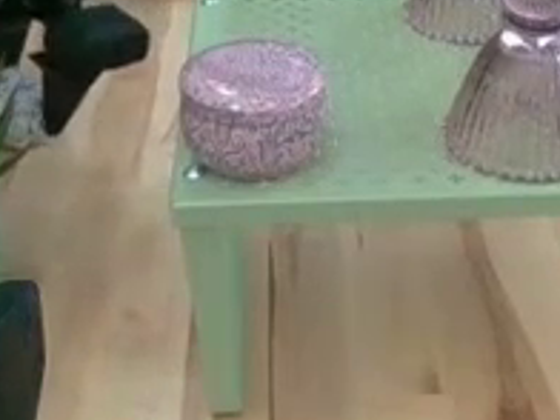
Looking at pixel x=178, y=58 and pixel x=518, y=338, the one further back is pixel x=178, y=58.
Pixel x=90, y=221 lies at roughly 0.60 m from the camera.
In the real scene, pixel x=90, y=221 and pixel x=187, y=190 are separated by 0.22 m, point to point.
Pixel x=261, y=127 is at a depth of 0.37 m.
